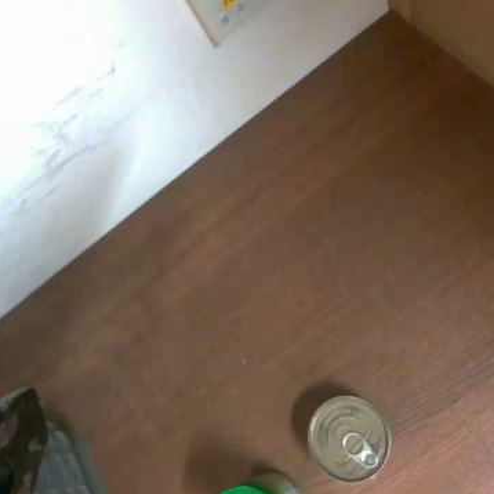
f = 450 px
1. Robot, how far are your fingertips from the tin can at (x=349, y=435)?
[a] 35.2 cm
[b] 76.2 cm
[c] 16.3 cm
[a]
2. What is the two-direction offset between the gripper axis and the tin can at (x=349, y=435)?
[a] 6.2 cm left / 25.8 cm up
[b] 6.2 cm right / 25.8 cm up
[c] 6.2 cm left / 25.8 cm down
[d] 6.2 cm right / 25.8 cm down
[d]
